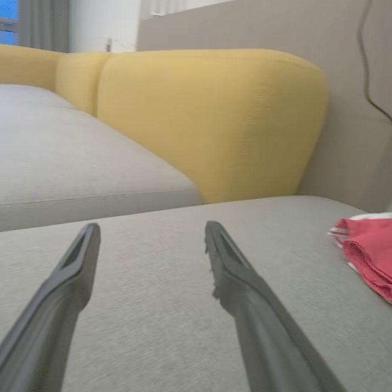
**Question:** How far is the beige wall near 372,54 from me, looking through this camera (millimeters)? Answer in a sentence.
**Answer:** The z-distance from the camera to the beige wall near 372,54 is 698 millimeters.

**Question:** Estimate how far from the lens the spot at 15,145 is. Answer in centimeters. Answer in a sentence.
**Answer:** The spot at 15,145 appears at a camera distance of 61.1 centimeters.

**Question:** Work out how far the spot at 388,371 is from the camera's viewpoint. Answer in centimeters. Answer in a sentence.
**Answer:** The distance from the camera to the spot at 388,371 is 24.7 centimeters.

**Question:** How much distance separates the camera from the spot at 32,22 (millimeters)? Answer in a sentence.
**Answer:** The range from the camera to the spot at 32,22 is 2482 millimeters.

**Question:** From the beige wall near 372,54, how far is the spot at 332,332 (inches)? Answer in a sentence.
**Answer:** The beige wall near 372,54 and the spot at 332,332 sit about 27.8 inches from each other.

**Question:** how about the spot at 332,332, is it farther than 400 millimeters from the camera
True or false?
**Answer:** False.

